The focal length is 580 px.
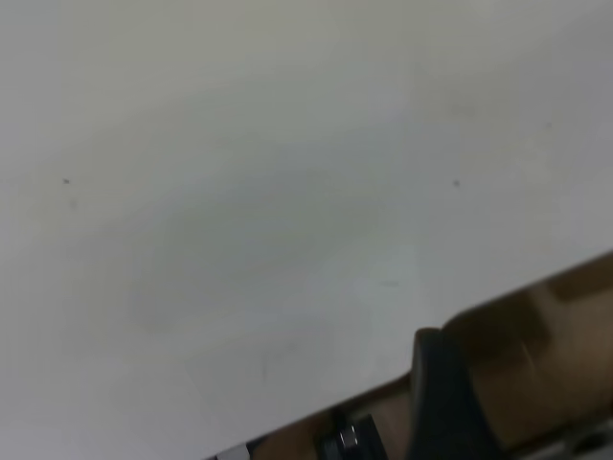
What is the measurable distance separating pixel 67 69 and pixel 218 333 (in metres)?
0.251

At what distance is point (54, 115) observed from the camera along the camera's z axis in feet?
1.533

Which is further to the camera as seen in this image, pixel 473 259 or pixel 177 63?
pixel 177 63

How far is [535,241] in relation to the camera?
0.424m

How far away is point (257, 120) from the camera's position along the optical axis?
460 mm

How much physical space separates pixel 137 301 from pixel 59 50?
0.732 ft

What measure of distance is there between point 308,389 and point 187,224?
150mm

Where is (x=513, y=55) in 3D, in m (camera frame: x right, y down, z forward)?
(0.159, -0.144, 0.468)

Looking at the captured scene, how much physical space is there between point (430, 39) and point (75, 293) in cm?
33.6

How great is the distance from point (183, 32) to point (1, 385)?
30.2 centimetres

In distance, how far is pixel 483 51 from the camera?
470 millimetres

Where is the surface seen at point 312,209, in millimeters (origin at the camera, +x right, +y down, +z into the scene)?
(0, -21, 438)

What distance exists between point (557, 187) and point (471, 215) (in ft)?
0.220

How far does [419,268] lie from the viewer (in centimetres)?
42.2

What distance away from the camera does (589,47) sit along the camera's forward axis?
46.8 centimetres

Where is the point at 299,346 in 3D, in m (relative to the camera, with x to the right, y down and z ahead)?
(-0.010, 0.076, 0.409)

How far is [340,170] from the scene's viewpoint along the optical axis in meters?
0.446

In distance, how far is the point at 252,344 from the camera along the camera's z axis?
0.411 metres

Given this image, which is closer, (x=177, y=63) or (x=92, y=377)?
(x=92, y=377)

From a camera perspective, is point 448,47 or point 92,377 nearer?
point 92,377

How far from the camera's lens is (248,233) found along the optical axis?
1.424 ft
